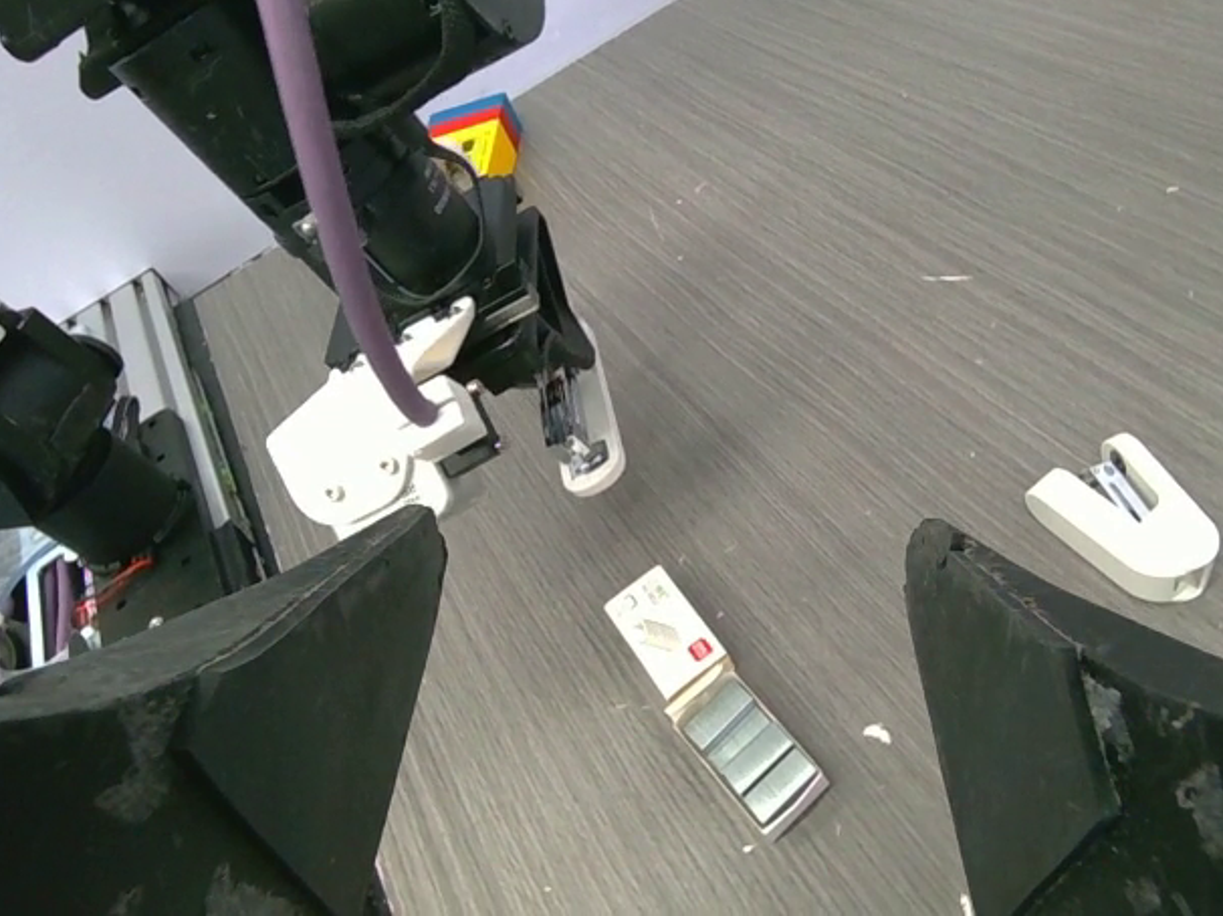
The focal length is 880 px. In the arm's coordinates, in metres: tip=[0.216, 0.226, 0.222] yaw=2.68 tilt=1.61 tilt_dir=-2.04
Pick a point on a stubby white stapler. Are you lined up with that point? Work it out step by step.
Stubby white stapler: at (1119, 511)
Spot straight below the gripper: (849, 870)
Error right in the image ≈ 0.119 m
Error up in the image ≈ 0.107 m
Image right, in the arm's axes = (cos(yaw), sin(yaw)) = (cos(2.68), sin(2.68)) = (-0.895, 0.445)
Image up, in the arm's axes = (-sin(yaw), cos(yaw)) = (-0.445, -0.895)
Move = error right * image right + error up * image up = 0.119 * (-0.895, 0.445) + 0.107 * (-0.445, -0.895) = (-0.154, -0.043) m
Target = tip + move = (0.216, 0.226) + (-0.154, -0.043) = (0.062, 0.183) m
Length of the move = sqrt((-0.154)^2 + (-0.043)^2) = 0.160 m
Lined up (within 0.02 m)? 0.160 >= 0.02, so no
